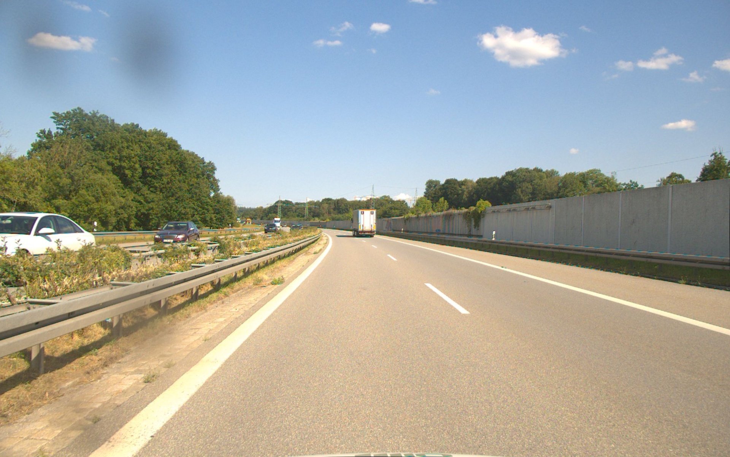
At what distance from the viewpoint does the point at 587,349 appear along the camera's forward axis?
7.79m

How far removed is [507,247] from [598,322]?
28.6 metres

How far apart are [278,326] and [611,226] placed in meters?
21.7

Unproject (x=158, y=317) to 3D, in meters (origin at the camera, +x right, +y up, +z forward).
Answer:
(-3.24, -1.34, 9.37)

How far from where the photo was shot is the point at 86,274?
294 inches

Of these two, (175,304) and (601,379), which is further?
(175,304)

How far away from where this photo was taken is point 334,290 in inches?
588

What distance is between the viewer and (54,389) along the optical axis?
18.3ft

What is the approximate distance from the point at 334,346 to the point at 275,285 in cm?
854

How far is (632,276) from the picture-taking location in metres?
18.7

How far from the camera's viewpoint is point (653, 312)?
11207 mm

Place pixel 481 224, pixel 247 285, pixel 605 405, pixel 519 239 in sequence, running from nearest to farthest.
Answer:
pixel 605 405, pixel 247 285, pixel 519 239, pixel 481 224

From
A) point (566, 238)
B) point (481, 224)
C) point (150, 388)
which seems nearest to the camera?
point (150, 388)

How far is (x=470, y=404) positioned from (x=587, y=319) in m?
5.66

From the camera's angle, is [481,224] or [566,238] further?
[481,224]

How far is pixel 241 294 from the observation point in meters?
14.4

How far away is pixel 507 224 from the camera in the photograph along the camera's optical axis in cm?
4399

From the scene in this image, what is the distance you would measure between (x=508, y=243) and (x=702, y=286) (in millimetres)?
20880

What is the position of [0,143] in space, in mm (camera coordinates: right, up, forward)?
(-36931, 7672, 61139)

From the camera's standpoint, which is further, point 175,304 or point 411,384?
point 175,304

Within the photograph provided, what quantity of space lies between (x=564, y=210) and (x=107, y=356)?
1168 inches

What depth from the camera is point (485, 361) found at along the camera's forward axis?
7114 millimetres

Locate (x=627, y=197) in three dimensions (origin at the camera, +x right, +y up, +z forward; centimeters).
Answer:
(1096, 113, 2621)
